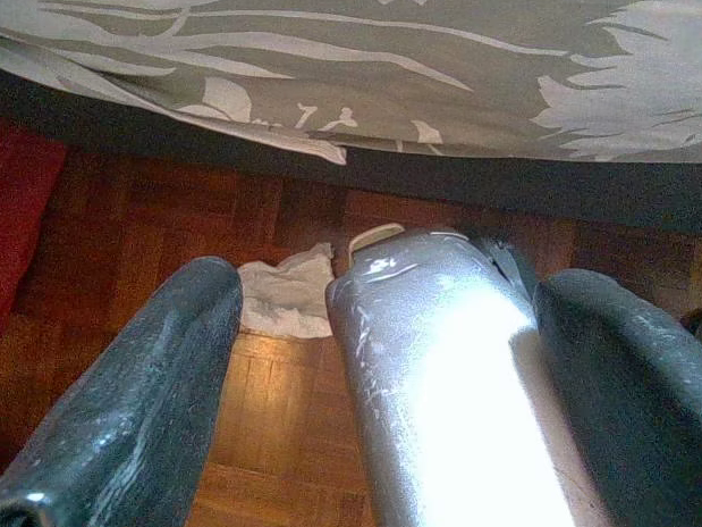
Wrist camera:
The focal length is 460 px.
Estimate the distance between the camera and the wooden floor seen at <161, 239>. Use centimeters. -> About 55.5 centimetres
How far would I have to move to get from the point at <470, 227> to the wooden floor seen at <161, 239> in a straight line? Use centimeters. -> About 36.5 centimetres
Which one is less deep in the scene, the crumpled white scrap seen at <288, 294> or the point at <519, 359>? -> The point at <519, 359>
what depth is the point at <85, 92> at
Use centimeters. -> About 28.7 centimetres
Depth of the point at <302, 122> from the viewer? Use centimeters. -> About 26.6 centimetres
